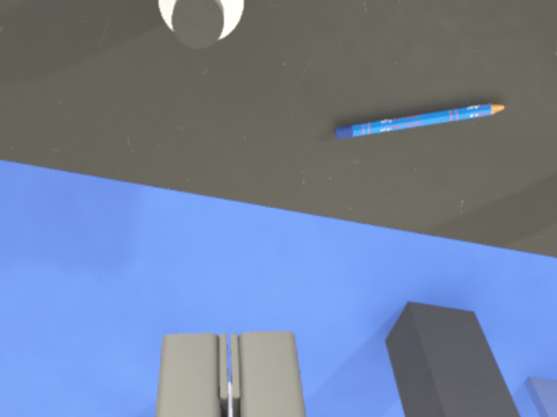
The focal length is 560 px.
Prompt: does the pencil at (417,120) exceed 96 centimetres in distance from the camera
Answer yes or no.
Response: no

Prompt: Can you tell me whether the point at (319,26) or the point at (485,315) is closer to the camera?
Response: point at (319,26)

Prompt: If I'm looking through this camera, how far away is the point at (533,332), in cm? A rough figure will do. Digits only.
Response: 184

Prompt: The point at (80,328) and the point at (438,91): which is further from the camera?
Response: point at (80,328)

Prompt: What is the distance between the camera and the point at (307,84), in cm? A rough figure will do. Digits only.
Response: 48

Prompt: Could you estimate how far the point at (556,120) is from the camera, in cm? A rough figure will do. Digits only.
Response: 52

